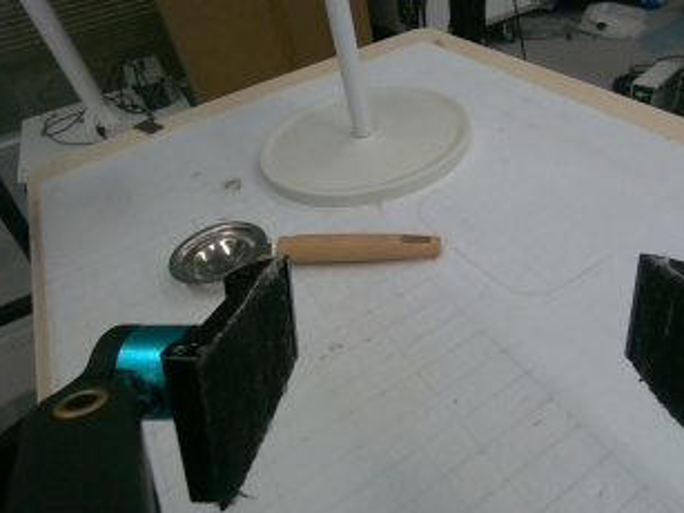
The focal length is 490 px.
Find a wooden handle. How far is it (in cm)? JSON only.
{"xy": [308, 248], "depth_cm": 34.8}
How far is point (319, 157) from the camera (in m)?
0.456
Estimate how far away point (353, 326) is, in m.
0.312
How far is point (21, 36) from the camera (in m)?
2.227
